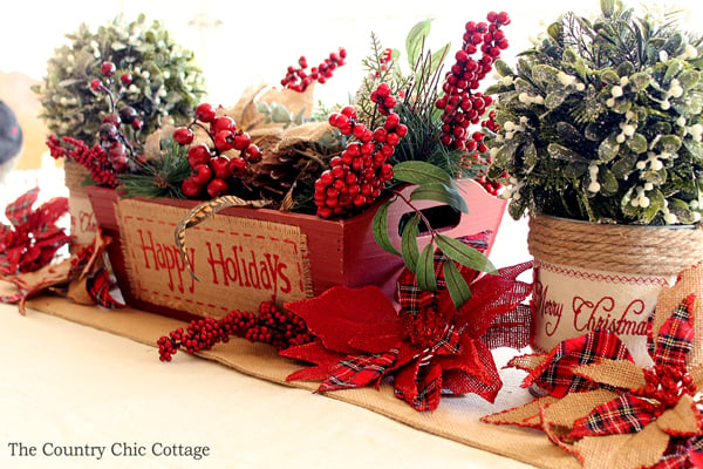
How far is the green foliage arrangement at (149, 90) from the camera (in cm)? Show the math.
Endpoints: (33, 89), (205, 89)
Physical size ≈ 28.3 cm
Apparent size = 205 - 33 = 172 px
Focal length ≈ 610 px
Depth = focal length · physical size / apparent size = 610 · 28.3 / 172 = 100.4 cm
